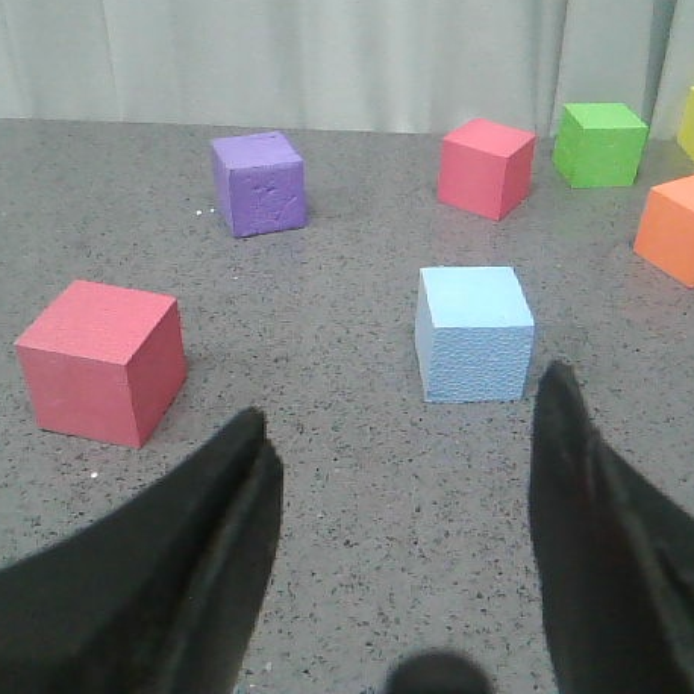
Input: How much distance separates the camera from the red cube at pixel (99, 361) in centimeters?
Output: 36.7
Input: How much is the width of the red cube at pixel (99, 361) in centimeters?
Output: 9.1
